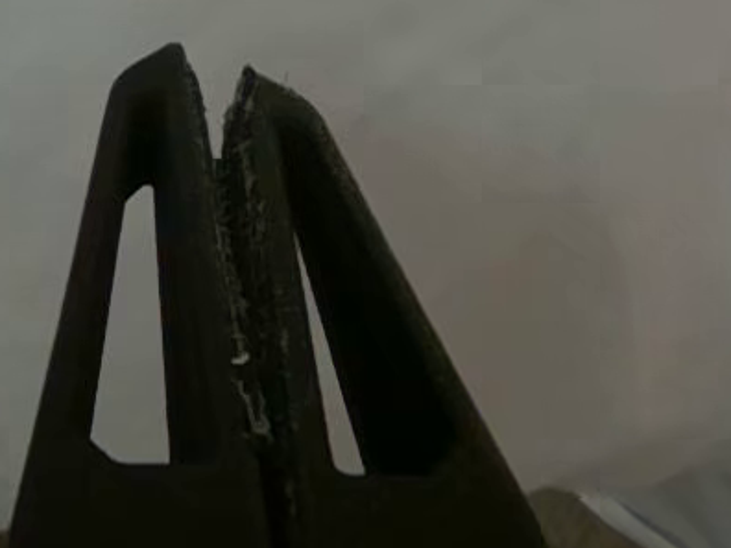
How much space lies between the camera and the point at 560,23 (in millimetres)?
175

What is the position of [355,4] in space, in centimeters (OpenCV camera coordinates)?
(-0.2, -3.7, 16.6)

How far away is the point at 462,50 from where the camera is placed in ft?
0.569

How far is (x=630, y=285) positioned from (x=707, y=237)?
1.4 centimetres

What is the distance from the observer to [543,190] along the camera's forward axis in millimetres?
190

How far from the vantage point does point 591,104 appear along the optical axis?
183 millimetres

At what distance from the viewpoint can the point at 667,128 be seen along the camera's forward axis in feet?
0.618

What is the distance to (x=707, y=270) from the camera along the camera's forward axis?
20.6 cm

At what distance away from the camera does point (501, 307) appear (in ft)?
0.665

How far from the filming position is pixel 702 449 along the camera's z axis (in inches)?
9.82

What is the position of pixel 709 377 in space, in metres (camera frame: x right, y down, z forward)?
(0.058, 0.017, 0.225)

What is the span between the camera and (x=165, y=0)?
0.159 m

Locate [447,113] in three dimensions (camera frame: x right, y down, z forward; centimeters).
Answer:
(1.1, -2.3, 17.8)
